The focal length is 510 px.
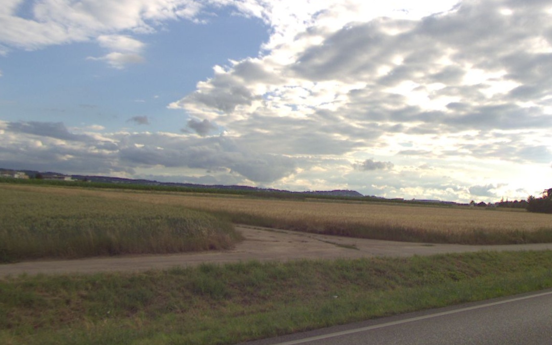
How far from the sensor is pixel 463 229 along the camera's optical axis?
25181 millimetres

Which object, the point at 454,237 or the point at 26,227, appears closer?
the point at 26,227

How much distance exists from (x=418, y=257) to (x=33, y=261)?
34.1 feet

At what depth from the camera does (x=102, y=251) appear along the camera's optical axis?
13.3 meters

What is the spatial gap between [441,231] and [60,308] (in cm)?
1963

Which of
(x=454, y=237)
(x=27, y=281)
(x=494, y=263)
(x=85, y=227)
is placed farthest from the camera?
(x=454, y=237)

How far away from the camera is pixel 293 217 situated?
2750 centimetres

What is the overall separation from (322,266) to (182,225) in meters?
6.78

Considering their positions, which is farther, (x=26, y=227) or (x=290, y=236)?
(x=290, y=236)

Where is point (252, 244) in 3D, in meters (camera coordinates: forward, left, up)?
(18.11, 0.83, -2.45)

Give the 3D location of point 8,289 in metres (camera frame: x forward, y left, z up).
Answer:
(8.50, 4.35, -1.85)

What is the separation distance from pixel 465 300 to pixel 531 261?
10515mm

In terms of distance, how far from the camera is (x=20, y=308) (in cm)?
814

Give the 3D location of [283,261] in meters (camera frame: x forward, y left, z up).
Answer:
(14.16, -0.23, -2.37)

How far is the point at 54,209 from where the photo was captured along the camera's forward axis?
17.4 metres

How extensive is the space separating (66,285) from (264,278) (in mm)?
4023

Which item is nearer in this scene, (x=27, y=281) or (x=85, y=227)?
(x=27, y=281)

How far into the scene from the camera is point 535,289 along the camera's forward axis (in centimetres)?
1034

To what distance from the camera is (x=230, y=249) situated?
53.1 ft

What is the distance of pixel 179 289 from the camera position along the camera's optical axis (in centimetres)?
988

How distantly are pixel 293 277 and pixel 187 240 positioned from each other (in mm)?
4806

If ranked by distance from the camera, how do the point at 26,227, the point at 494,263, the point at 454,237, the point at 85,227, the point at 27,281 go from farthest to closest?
the point at 454,237 → the point at 494,263 → the point at 85,227 → the point at 26,227 → the point at 27,281

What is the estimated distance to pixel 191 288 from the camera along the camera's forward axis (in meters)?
10.00
